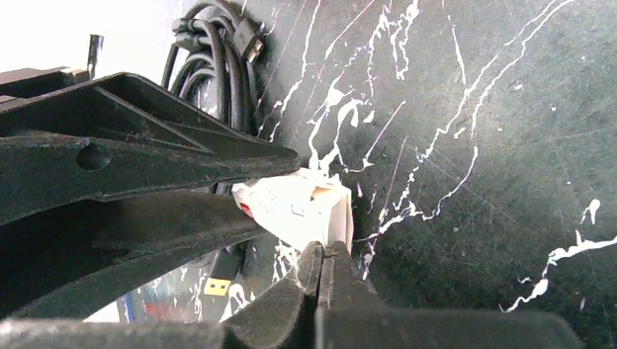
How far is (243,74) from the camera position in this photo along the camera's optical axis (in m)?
0.23

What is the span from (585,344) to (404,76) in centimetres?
9.1

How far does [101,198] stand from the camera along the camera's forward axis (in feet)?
0.45

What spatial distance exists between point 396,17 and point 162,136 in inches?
3.65

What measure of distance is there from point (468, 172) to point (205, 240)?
0.10 m

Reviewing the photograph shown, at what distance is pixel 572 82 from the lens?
0.307 ft

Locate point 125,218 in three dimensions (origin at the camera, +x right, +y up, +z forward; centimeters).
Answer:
(-7.1, -1.7, 17.2)

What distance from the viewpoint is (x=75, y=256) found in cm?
15.1

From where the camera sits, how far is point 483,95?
113 millimetres

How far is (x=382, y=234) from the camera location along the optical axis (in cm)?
14.5

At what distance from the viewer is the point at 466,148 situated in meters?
0.12

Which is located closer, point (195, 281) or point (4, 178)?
point (4, 178)

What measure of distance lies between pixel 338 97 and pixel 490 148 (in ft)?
0.24

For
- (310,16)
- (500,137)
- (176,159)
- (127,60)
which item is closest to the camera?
(500,137)

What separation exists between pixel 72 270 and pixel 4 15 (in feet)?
2.20

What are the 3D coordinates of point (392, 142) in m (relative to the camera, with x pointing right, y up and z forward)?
(0.028, 0.011, 0.143)

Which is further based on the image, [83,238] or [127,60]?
[127,60]

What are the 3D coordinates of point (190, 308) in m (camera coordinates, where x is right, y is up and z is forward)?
(-0.085, -0.098, 0.314)

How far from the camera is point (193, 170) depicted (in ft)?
0.49

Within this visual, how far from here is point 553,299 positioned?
0.09 metres

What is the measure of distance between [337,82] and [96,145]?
8.8 centimetres

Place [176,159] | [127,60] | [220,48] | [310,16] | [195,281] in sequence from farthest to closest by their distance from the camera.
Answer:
[127,60]
[195,281]
[220,48]
[310,16]
[176,159]

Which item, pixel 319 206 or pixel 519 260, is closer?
pixel 519 260
